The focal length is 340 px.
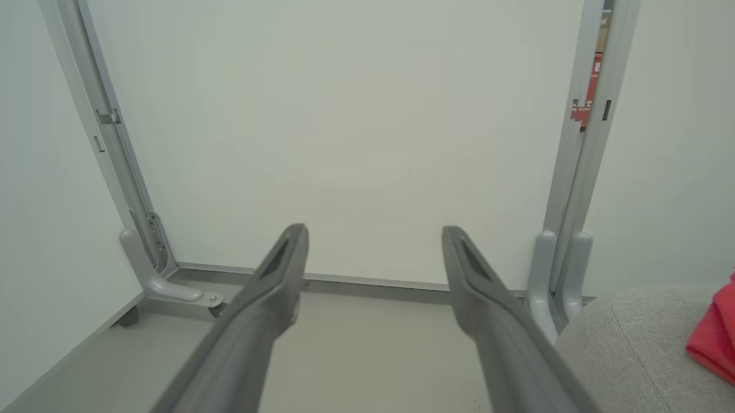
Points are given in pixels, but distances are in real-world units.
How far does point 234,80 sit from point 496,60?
19.88 inches

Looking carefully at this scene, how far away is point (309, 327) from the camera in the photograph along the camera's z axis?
792mm

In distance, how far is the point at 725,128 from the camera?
546 mm

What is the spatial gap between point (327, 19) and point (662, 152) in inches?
25.20

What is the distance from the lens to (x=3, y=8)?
495 millimetres

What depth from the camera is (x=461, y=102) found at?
2.026 ft

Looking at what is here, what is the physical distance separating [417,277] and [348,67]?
0.484 metres

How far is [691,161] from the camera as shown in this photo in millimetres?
577

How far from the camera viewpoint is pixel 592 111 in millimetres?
586

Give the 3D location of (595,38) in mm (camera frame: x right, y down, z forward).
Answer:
(374, -276, 543)

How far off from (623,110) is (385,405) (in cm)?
66.8

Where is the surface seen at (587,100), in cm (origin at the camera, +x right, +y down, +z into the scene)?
(38.3, -18.4, 58.1)

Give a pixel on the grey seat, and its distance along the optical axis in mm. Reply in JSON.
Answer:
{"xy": [644, 372], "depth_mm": 293}

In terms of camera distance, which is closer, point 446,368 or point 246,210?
point 446,368

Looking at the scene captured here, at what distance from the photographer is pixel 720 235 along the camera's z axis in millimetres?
616

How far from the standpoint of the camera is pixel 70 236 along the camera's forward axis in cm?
63.1

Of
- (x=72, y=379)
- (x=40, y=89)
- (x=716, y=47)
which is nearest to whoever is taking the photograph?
(x=716, y=47)

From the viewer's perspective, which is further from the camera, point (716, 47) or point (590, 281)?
point (590, 281)
